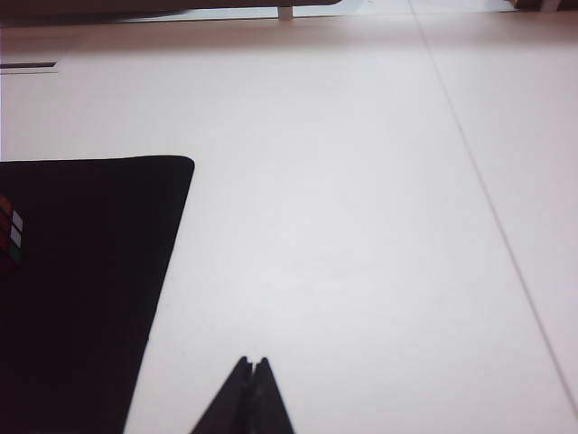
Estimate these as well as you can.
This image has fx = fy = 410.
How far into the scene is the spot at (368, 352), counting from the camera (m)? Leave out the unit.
0.277

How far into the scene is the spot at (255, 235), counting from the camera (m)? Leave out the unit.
0.352

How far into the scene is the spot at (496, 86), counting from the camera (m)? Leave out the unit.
0.493

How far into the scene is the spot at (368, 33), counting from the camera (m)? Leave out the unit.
0.602

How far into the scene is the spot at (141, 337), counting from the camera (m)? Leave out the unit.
0.288

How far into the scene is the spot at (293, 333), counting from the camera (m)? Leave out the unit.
0.288

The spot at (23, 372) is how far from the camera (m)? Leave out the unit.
0.274

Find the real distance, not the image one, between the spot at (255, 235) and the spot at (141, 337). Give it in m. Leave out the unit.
0.119

